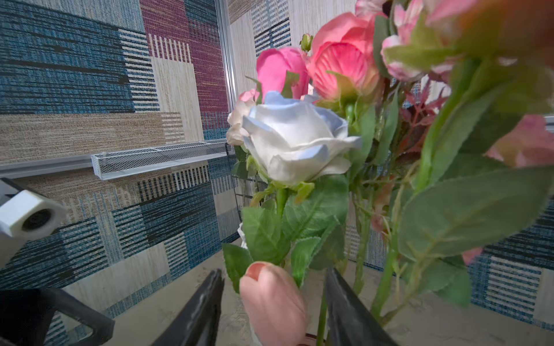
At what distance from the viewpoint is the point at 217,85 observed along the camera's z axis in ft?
2.567

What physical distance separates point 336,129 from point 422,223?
0.197 feet

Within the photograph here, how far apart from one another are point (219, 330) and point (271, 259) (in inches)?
17.40

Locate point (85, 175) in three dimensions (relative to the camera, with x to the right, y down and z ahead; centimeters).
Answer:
(-49.0, 1.1, 50.6)

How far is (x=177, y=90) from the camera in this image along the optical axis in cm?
66.6

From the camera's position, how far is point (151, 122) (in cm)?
61.4

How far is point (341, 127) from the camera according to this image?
0.378 ft

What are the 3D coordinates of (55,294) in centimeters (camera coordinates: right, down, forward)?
(-20.7, 11.0, 18.4)

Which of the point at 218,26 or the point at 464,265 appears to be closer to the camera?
the point at 464,265

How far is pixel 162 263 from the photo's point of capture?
66.3 cm

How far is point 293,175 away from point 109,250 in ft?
2.237

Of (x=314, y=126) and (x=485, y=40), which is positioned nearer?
(x=485, y=40)

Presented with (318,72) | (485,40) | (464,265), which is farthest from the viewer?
(318,72)

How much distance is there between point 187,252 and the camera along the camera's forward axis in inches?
28.76

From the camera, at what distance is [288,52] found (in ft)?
0.550

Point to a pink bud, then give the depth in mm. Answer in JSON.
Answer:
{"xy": [273, 299], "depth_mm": 105}

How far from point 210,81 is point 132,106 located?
0.956ft

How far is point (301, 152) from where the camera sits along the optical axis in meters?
0.107
